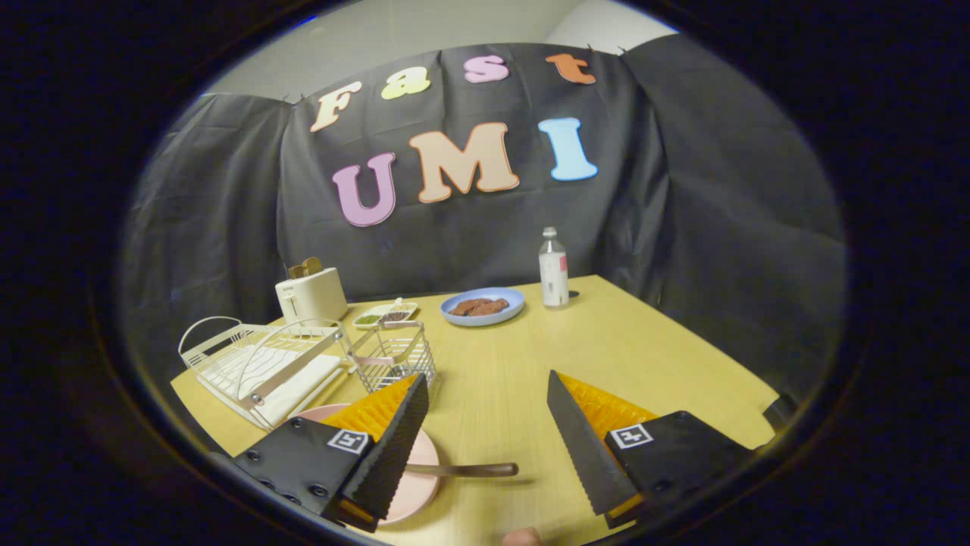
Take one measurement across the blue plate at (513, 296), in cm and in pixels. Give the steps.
Real size ~ 19.8 cm
Opposite edges: (440, 310), (523, 303)
Apparent size = sqrt((523 - 440)**2 + (310 - 303)**2) = 83 px
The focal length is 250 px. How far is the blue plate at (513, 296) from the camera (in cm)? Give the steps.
Depth = focal length * real size / apparent size = 250 * 19.8 / 83 = 59.6 cm
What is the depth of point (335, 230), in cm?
86.4
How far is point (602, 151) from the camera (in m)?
0.71
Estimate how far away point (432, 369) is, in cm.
32.7
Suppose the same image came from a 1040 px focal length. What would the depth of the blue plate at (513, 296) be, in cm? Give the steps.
Depth = focal length * real size / apparent size = 1040 * 19.8 / 83 = 248.1 cm
